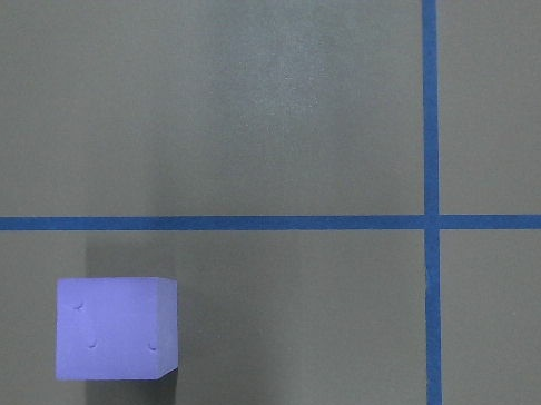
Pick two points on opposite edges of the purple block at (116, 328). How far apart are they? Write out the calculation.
Actual size: about 5.9 cm
Endpoints: (116, 278), (116, 378)
Apparent size = 378 - 278 = 100 px
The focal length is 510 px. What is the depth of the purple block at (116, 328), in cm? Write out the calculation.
Depth = focal length * actual size / apparent size = 510 * 5.9 / 100 = 30.1 cm
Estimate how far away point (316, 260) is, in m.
0.36
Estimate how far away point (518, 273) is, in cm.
35.0
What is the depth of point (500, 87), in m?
0.36
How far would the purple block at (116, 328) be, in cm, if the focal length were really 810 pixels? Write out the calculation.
Depth = focal length * actual size / apparent size = 810 * 5.9 / 100 = 47.8 cm
